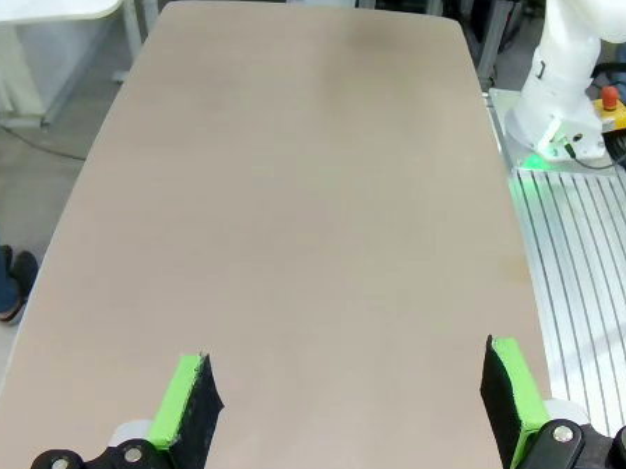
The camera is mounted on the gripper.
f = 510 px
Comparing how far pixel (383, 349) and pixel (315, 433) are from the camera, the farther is pixel (383, 349).
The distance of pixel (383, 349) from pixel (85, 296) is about 0.352 m.
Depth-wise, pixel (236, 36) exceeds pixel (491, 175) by 0.171 m.
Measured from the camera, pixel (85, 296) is 0.550 m away.
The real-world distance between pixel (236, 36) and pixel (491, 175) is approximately 0.569 m.
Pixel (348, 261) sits 0.647 m from the camera.
